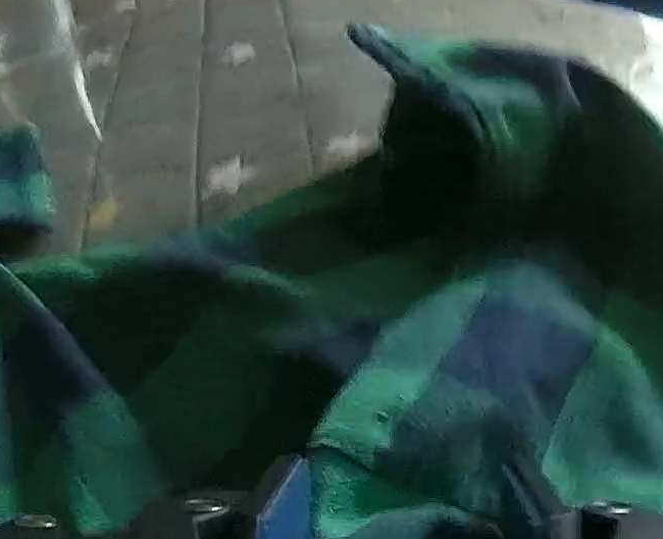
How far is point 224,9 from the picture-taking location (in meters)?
0.521

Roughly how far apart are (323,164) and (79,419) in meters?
0.184

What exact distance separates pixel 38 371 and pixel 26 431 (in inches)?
1.05

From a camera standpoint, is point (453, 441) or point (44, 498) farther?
point (44, 498)

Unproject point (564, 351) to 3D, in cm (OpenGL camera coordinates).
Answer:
(6.4, -2.3, -20.2)

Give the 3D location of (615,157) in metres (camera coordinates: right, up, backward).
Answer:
(0.095, 0.038, -0.241)

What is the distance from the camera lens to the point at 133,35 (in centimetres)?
50.4

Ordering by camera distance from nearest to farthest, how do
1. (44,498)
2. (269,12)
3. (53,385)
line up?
(44,498), (53,385), (269,12)

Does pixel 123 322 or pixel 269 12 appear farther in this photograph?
pixel 269 12

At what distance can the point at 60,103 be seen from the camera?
1.438ft

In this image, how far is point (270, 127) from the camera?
15.33 inches

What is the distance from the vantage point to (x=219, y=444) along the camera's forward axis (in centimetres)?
20.1

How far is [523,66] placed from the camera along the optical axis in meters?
0.260

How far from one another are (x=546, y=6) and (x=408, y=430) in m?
0.409

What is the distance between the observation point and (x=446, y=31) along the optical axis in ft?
1.511

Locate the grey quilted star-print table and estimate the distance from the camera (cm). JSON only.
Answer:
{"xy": [242, 43], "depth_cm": 47.4}

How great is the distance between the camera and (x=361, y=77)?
1.385 feet

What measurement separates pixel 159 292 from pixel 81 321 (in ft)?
0.106
